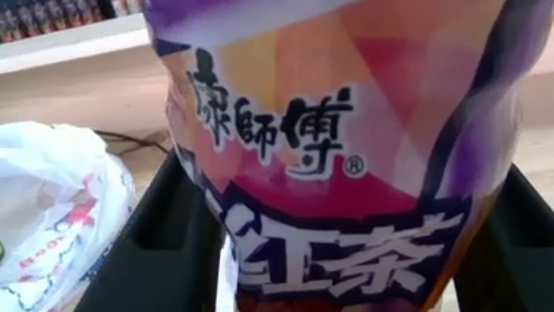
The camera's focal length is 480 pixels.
How far is the point at (163, 41) from me, looking through this camera?
65 mm.

The point at (301, 158) — depth?
65 mm.

Tell which is farther away: the point at (537, 90) or the point at (141, 179).
The point at (141, 179).

The point at (154, 110) closer than the point at (330, 126)? Return a boolean.
False

